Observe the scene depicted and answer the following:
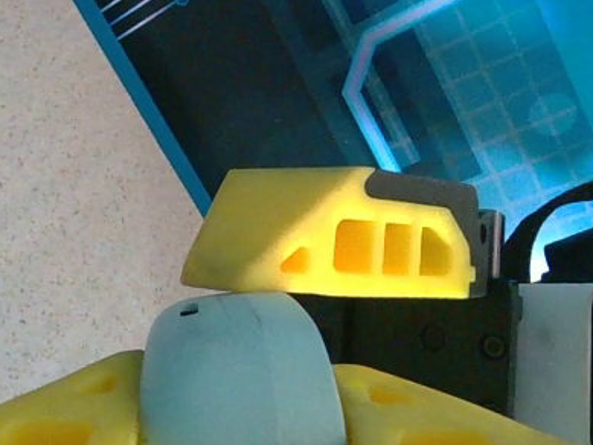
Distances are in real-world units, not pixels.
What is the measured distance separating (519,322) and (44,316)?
14.64 inches

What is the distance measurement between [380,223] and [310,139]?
557 millimetres

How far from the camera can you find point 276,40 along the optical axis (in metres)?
0.631

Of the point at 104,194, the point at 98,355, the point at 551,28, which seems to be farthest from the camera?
the point at 551,28

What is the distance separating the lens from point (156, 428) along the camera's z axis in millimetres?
72

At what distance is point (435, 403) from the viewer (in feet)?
0.262

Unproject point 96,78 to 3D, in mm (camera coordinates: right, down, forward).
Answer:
(-208, -150, 591)

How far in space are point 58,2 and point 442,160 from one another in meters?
0.439

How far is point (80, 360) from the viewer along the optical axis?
451mm

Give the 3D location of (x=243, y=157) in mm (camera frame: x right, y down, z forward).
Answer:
(-64, -77, 699)

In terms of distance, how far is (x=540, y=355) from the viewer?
0.154 m

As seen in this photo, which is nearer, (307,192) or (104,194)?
(307,192)

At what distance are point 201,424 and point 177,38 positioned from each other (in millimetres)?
639

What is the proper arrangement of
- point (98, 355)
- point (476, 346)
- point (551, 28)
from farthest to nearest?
point (551, 28), point (98, 355), point (476, 346)

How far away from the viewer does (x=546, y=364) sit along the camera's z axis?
152mm

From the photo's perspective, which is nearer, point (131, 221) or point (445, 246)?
point (445, 246)

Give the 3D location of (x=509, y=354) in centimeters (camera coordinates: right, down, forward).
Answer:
(5.1, 3.2, 15.2)

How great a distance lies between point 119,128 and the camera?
1.966 ft

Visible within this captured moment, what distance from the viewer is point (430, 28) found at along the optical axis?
0.596 metres

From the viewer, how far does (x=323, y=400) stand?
7.5cm

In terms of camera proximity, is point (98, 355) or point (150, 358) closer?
point (150, 358)

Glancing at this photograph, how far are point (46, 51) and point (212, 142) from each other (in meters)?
0.224

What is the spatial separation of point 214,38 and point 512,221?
1.259ft
